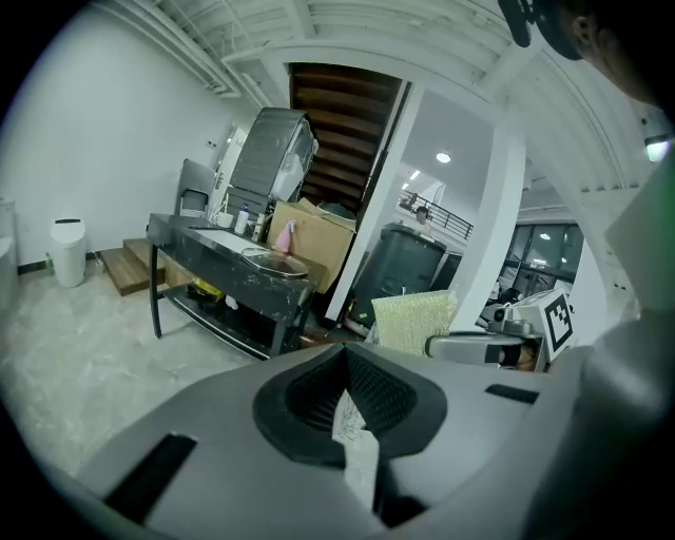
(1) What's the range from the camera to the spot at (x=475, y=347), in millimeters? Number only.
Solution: 119
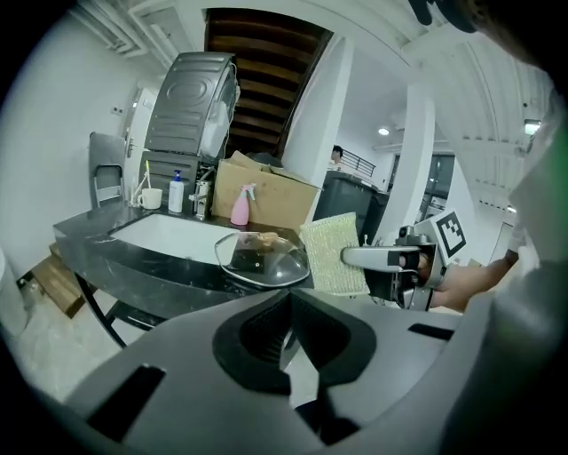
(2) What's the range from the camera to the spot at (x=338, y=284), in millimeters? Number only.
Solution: 186
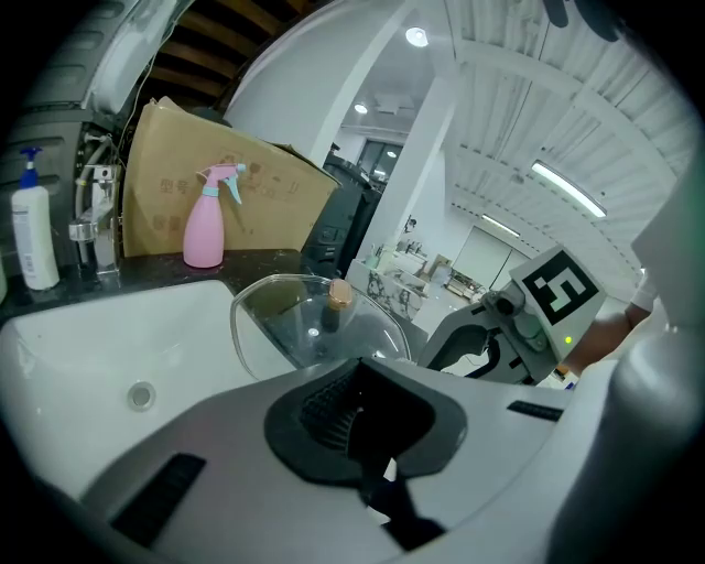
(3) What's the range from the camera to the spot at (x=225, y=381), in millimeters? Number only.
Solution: 133
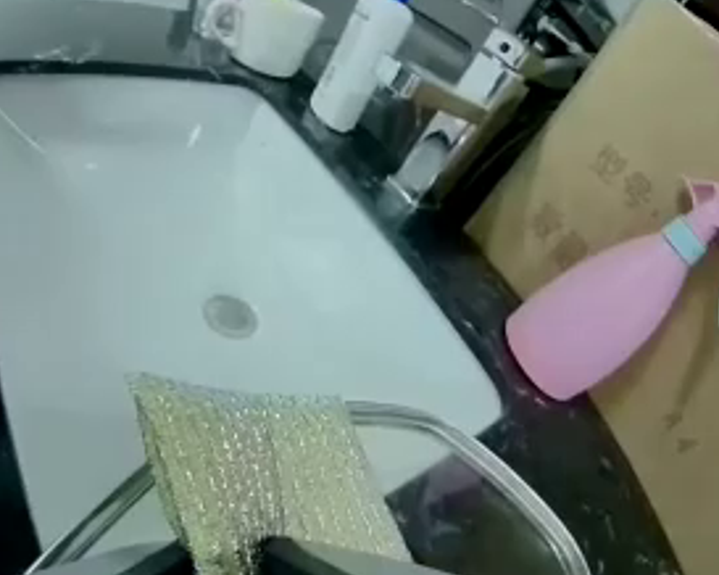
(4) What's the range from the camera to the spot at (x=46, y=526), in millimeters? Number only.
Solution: 91
